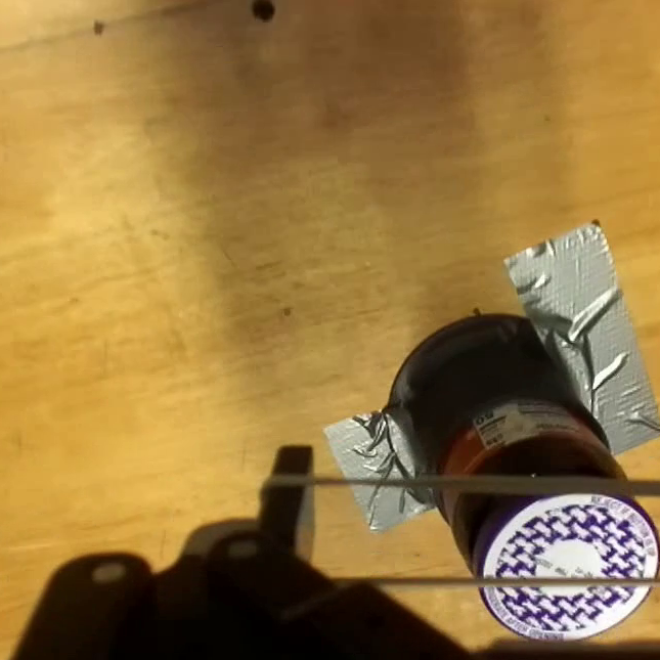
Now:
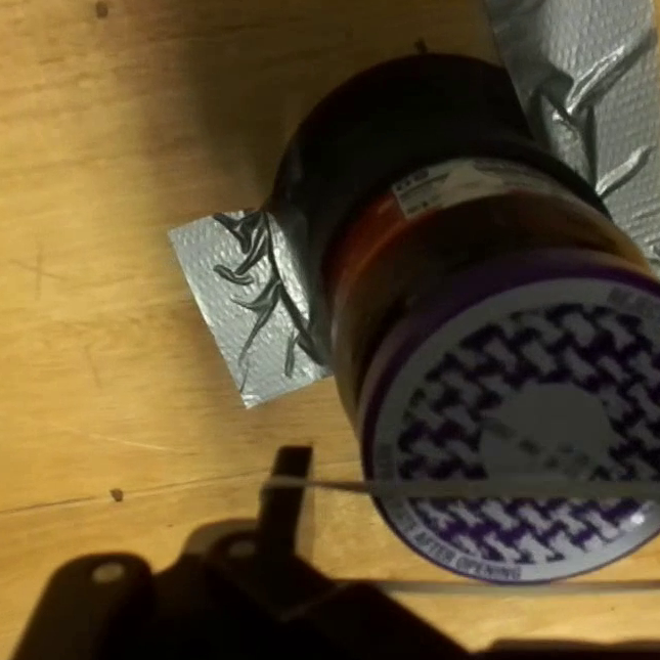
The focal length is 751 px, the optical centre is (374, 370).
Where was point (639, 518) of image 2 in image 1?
[622, 603]
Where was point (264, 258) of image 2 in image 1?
[384, 440]
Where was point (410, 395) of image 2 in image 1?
[500, 551]
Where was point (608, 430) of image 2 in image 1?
[599, 560]
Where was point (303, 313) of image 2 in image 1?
[410, 472]
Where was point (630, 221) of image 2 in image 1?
[620, 398]
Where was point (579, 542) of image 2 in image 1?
[592, 618]
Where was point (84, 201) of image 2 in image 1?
[272, 415]
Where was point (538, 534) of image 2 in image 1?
[570, 615]
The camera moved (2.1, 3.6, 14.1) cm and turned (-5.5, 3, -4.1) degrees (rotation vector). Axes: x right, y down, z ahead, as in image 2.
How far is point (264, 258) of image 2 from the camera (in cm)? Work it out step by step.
In image 1: (384, 440)
Lens distortion: small
Without the rotation = (384, 440) rotated by (5.5, -3, 4.1) degrees = (342, 367)
Parallax in y = 367 - 258 = 109 px
Pixels from centre = 367 - 370 = -3 px
Depth = (focal length × move down - pixels from centre × move ahead) / parallax = (751 × 3.6 - (-3) × 14.1) / 109 = (2703.6 - (-42.3)) / 109 = 2745.9 / 109 = 25.2 cm
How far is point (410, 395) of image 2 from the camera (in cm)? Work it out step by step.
In image 1: (500, 551)
Lens distortion: small
Without the rotation = (500, 551) rotated by (5.5, -3, 4.1) degrees = (448, 482)
Parallax in y = 482 - 395 = 87 px
Pixels from centre = 482 - 370 = 112 px
Depth = (focal length × move down - pixels from centre × move ahead) / parallax = (751 × 3.6 - 112 × 14.1) / 87 = (2703.6 - 1579.2) / 87 = 1124.4 / 87 = 12.9 cm
